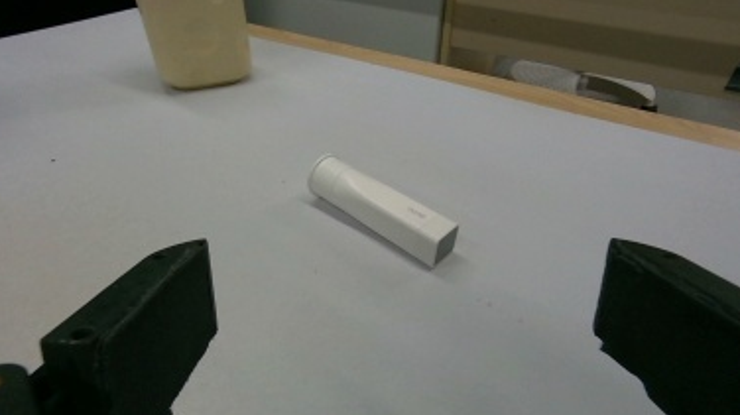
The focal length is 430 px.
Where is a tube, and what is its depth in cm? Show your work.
Location: (380, 207)
Edge pixels: (371, 228), (393, 189)
Size in the image = √((393 − 371)² + (228 − 189)²) = 45 px
Actual size ≈ 2.4 cm
Distance = focal length × actual size / size in the image = 430 × 2.4 / 45 = 22.9 cm
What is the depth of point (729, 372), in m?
0.07
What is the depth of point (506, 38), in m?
1.32
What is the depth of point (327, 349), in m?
0.18
